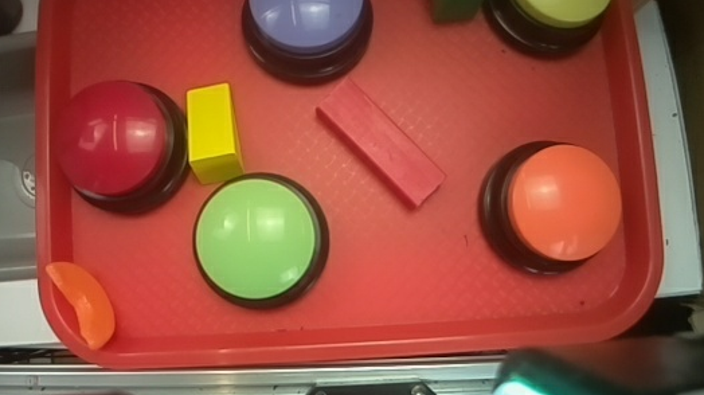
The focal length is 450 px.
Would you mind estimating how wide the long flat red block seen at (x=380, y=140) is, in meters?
~0.030 meters

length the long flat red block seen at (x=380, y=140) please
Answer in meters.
~0.089 meters

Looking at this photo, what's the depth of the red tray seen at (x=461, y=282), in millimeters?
~291 millimeters

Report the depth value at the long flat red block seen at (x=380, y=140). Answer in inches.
~10.9 inches

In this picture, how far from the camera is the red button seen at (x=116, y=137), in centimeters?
~26.0 centimeters

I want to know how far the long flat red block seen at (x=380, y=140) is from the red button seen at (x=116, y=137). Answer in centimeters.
~16.1 centimeters

